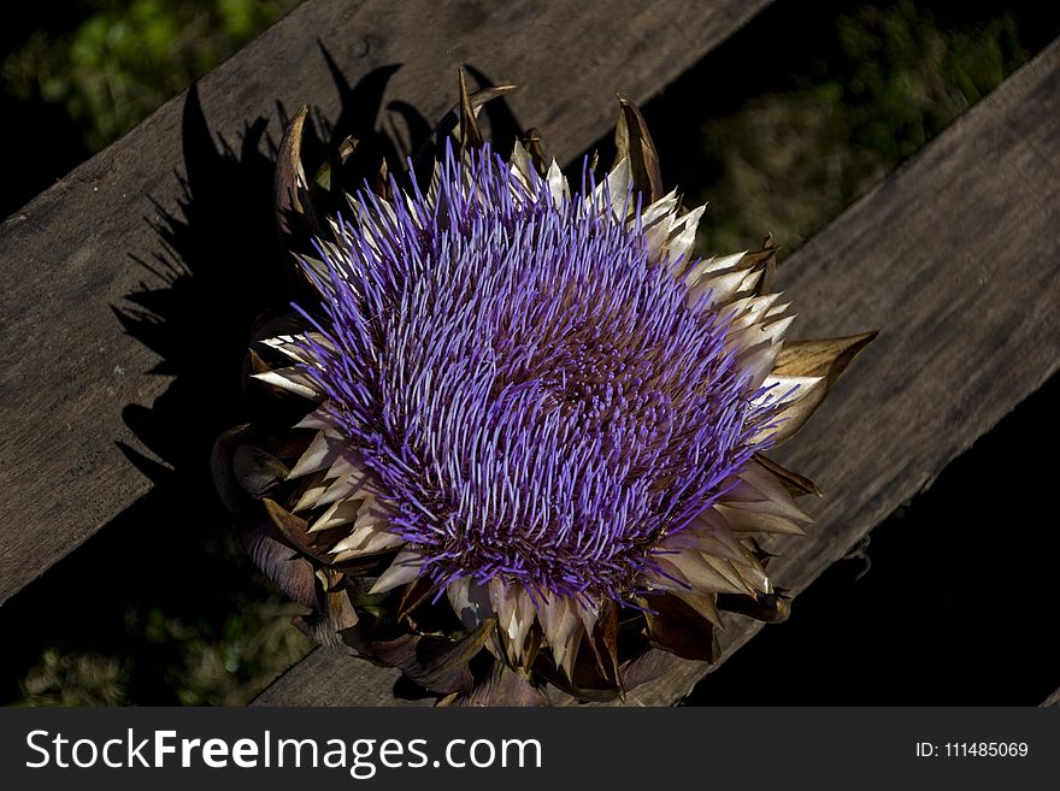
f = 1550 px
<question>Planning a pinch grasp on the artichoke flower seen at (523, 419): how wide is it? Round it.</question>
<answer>Somewhere near 14 cm.</answer>
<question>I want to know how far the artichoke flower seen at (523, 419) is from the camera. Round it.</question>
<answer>The camera is 37 cm from the artichoke flower seen at (523, 419).</answer>
